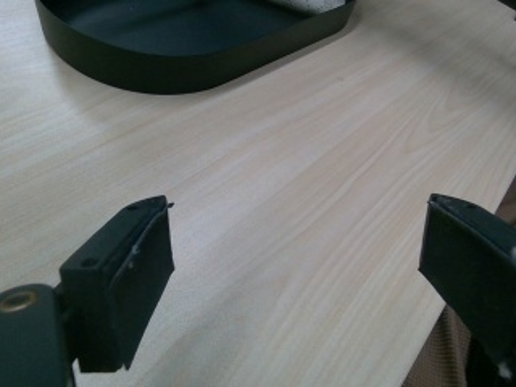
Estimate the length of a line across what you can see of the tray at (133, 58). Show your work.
Physical span ≈ 18.7 cm
Opposite edges: (50, 46), (305, 46)
Span in the image = 305 - 50 = 255 px
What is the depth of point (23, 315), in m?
0.06
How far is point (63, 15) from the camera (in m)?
0.24
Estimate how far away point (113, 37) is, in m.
0.24
